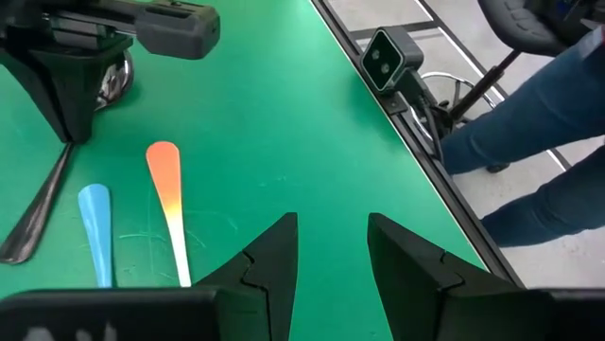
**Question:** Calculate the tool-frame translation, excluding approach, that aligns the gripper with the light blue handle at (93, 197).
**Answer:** It's 5.9 in left and 1.0 in down.

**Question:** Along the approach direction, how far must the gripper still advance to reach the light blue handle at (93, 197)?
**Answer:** Looks like 3.3 in.

